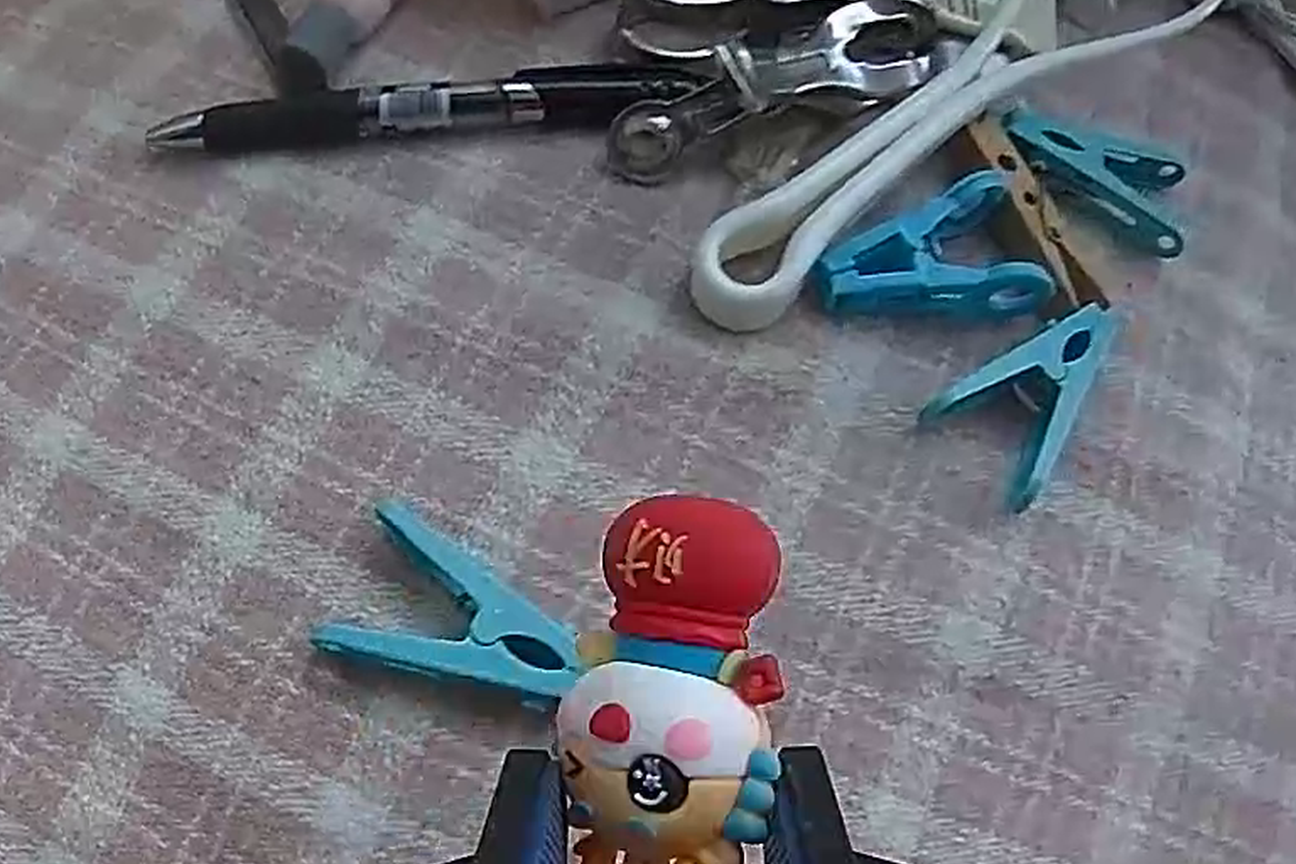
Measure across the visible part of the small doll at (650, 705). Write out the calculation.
Real size ≈ 2.4 cm
Edges: (561, 700), (765, 713)
Size in the image = sqrt((765 - 561)^2 + (713 - 700)^2) = 204 px
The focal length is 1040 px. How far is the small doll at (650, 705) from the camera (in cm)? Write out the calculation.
Distance from the camera = focal length * real size / size in the image = 1040 * 2.4 / 204 = 12.2 cm
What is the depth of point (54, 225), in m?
0.23
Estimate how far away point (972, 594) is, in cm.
22.2
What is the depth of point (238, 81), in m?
0.25
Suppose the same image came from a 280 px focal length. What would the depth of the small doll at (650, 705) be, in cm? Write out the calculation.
Distance from the camera = focal length * real size / size in the image = 280 * 2.4 / 204 = 3.3 cm
